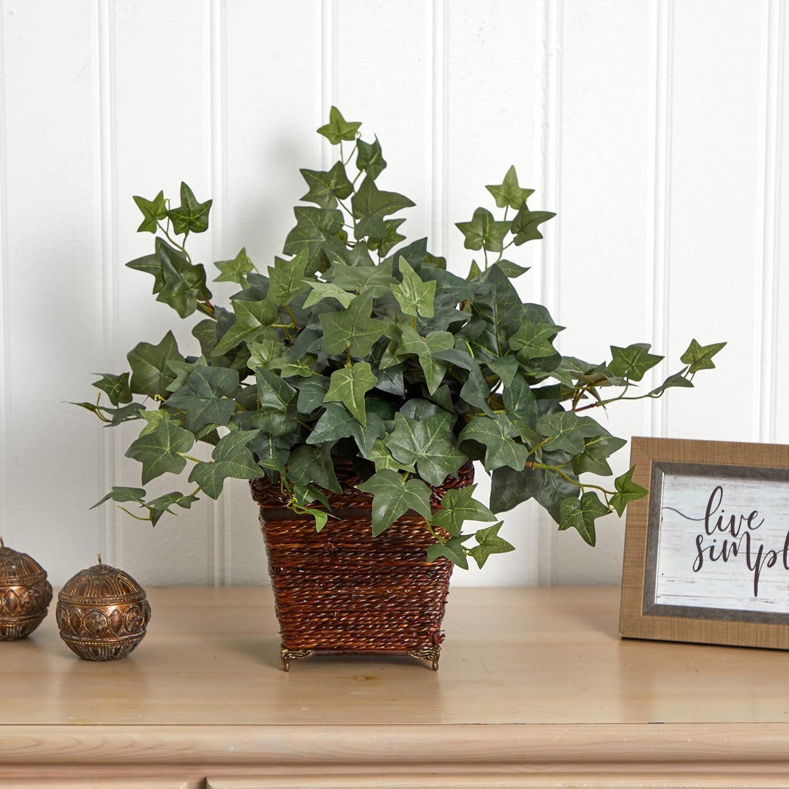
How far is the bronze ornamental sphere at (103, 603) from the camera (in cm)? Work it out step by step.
Edges: (99, 557), (99, 661)
True size: about 9.0 cm
Size in pixels = 661 - 557 = 104 px
Focal length: about 2430 px
Depth = focal length * true size / size in pixels = 2430 * 9.0 / 104 = 210.3 cm
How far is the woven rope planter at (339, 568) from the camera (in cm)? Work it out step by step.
Edges: (349, 466), (348, 655)
True size: about 16.2 cm
Size in pixels = sqrt((349 - 348)^2 + (655 - 466)^2) = 189 px
Depth = focal length * true size / size in pixels = 2430 * 16.2 / 189 = 208.3 cm
